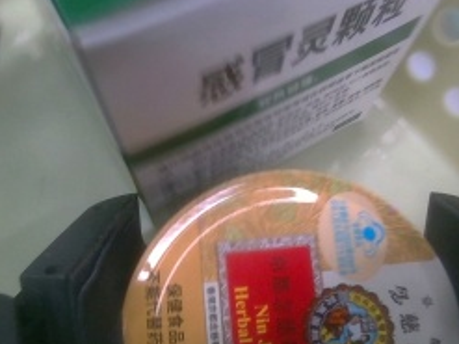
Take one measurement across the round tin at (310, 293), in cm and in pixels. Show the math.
Physical span ≈ 6.0 cm
Edge pixels: (127, 293), (452, 293)
Span in the image = 452 − 127 = 325 px
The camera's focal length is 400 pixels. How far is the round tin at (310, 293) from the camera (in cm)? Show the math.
Depth = focal length × physical span / span in the image = 400 × 6.0 / 325 = 7.4 cm
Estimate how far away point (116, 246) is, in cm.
7.4
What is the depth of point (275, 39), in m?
0.066
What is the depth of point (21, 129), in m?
0.122
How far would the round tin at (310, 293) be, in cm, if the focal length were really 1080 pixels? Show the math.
Depth = focal length × physical span / span in the image = 1080 × 6.0 / 325 = 19.9 cm
